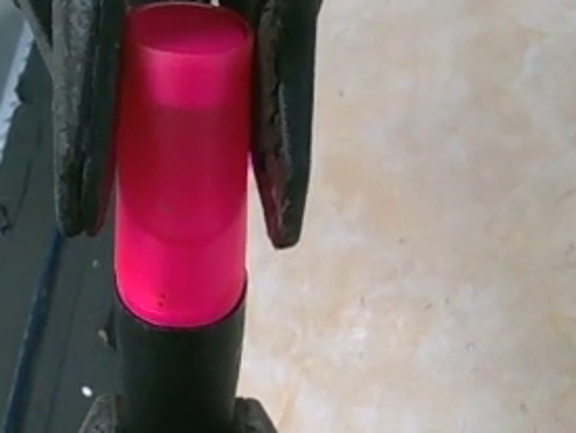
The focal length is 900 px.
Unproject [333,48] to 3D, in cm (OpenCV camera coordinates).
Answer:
(1.9, -7.3, 41.0)

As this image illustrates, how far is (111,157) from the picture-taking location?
95 mm

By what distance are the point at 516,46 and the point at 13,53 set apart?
298 mm

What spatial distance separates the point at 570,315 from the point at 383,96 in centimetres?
12.9

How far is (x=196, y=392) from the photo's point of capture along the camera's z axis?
0.110 metres

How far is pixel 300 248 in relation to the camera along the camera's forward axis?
1.182ft

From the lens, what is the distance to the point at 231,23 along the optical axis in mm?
100

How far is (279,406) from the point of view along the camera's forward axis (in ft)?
1.072

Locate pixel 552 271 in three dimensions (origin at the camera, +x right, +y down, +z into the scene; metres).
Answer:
(0.087, 0.019, 0.307)

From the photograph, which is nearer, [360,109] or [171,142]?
[171,142]

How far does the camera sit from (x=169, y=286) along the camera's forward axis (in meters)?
0.103

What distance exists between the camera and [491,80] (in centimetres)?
36.0

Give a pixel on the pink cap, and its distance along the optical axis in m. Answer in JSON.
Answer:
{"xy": [179, 167], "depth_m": 0.098}

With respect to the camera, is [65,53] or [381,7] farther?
[381,7]

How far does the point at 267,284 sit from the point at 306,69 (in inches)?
10.43

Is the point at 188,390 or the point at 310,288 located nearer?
the point at 188,390

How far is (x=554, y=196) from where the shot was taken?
12.64 inches

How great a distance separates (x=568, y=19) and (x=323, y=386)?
168mm
